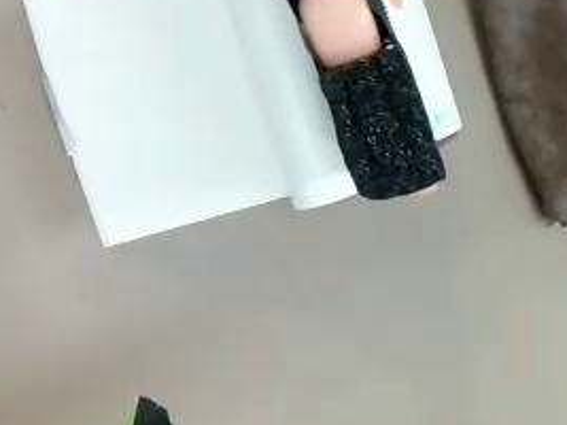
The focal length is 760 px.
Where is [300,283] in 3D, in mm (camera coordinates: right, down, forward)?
(7, 31, 329)

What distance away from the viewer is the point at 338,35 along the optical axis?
0.541 feet

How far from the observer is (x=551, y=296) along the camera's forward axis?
39.9 cm

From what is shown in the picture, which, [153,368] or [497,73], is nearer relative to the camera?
[153,368]

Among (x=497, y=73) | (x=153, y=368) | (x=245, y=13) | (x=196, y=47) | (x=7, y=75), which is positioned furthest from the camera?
(x=497, y=73)

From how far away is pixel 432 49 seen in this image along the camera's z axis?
0.965 ft

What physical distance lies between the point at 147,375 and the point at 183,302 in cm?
3.2

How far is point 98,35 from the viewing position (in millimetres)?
266

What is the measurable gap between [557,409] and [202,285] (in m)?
0.222

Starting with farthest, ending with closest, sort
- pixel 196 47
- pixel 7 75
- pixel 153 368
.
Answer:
1. pixel 153 368
2. pixel 7 75
3. pixel 196 47

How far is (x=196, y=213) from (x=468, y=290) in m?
0.164

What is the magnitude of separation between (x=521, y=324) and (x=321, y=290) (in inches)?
4.89

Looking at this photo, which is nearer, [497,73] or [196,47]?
[196,47]

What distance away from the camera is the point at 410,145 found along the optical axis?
16.8cm

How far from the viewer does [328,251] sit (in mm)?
336

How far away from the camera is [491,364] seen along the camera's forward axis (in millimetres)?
377

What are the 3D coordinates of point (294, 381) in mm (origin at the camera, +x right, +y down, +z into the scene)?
(4, 73, 326)

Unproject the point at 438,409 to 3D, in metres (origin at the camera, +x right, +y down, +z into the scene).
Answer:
(0.074, 0.097, 0.362)

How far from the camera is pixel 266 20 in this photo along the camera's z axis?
0.225 metres

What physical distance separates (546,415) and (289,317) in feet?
0.563

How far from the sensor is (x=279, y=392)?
0.323 meters

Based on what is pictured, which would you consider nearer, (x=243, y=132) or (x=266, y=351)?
(x=243, y=132)

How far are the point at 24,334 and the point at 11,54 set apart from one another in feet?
0.340
